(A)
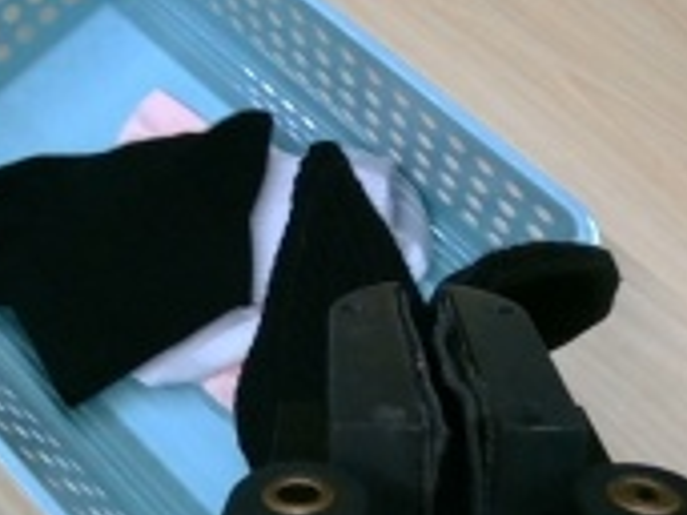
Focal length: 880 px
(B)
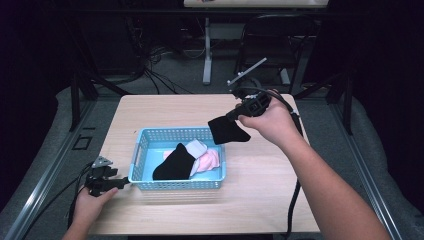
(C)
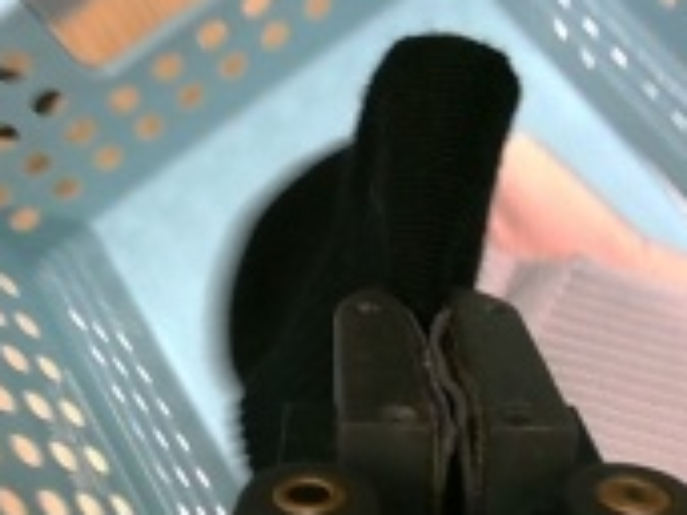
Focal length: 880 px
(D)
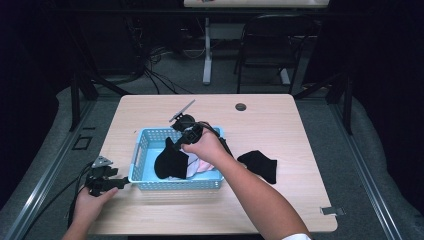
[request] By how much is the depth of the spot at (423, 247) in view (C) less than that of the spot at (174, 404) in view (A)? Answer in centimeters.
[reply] 26.0
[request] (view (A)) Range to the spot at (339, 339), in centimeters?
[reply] 9.5
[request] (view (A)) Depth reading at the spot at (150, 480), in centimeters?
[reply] 37.3
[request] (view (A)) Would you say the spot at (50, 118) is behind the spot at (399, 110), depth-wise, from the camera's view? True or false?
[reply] True.
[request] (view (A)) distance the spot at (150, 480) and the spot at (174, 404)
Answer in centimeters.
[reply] 3.4
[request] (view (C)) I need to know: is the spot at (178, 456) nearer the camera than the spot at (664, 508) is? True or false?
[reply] False.
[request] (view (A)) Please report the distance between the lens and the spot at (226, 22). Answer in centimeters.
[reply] 43.3
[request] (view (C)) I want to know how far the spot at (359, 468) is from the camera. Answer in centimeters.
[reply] 7.8
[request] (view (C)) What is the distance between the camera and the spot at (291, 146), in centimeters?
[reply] 26.5
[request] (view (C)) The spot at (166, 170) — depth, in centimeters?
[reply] 27.1
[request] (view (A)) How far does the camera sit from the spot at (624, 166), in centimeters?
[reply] 41.8
